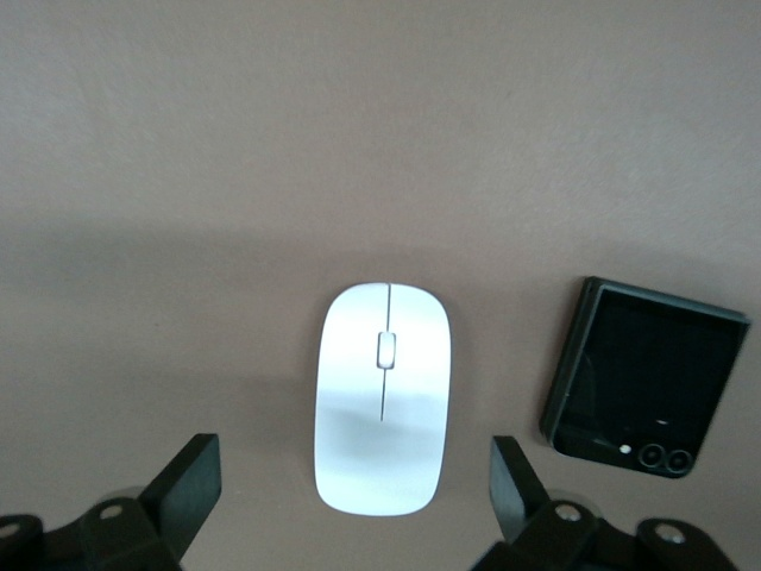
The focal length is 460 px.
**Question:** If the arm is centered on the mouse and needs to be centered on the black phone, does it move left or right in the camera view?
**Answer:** right

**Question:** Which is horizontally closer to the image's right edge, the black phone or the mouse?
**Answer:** the black phone

